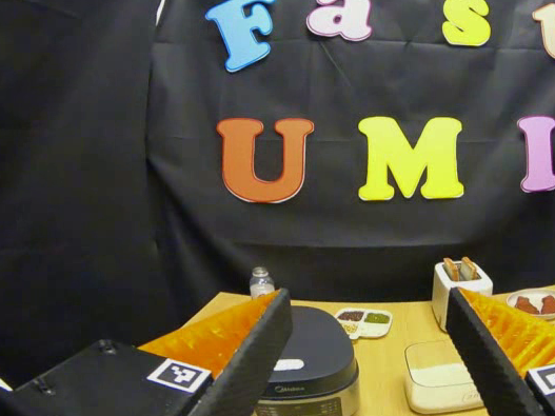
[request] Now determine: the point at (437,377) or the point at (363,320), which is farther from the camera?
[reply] The point at (363,320).
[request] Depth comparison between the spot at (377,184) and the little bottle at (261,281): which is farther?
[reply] The spot at (377,184).
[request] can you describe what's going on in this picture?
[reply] a gripper with two orange-lined fingers is held open in front of a light wooden table set up like a little kitchen. on the table there's a dark midea cooker, a small shaker, a divided dish, a clear-looking container and a white toaster with bread in it. behind it all hangs a black cloth with big colorful letters on it.
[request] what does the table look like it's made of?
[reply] light-colored wood
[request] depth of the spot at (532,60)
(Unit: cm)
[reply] 77 cm.
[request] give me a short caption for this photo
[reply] robot gripper facing a tabletop kitchen setup
